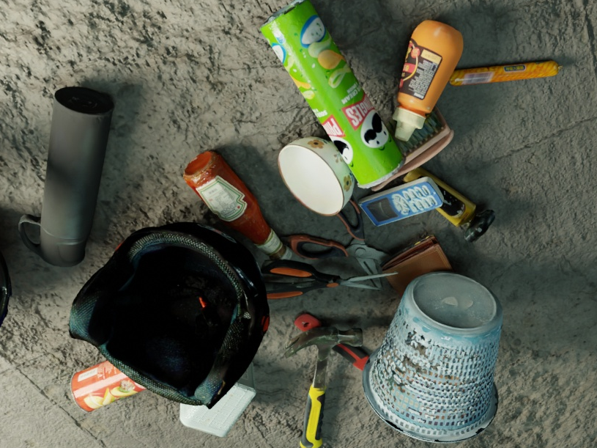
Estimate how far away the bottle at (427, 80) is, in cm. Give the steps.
Edge pixels: (450, 25), (396, 139)
True size ~ 15.8 cm
Apparent size = sqrt((450 - 396)**2 + (139 - 25)**2) = 126 px
Focal length ~ 670 px
Depth = focal length * true size / apparent size = 670 * 15.8 / 126 = 84.0 cm
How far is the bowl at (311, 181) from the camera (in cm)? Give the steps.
Edge pixels: (294, 140), (339, 212)
True size ~ 11.5 cm
Apparent size = sqrt((339 - 294)**2 + (212 - 140)**2) = 85 px
Depth = focal length * true size / apparent size = 670 * 11.5 / 85 = 90.6 cm
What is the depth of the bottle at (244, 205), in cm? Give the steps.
Edge pixels: (194, 157), (280, 258)
True size ~ 18.7 cm
Apparent size = sqrt((280 - 194)**2 + (258 - 157)**2) = 133 px
Depth = focal length * true size / apparent size = 670 * 18.7 / 133 = 94.2 cm
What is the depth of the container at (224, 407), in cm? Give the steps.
Edge pixels: (179, 420), (253, 378)
True size ~ 14.3 cm
Apparent size = sqrt((253 - 179)**2 + (420 - 378)**2) = 85 px
Depth = focal length * true size / apparent size = 670 * 14.3 / 85 = 112.7 cm
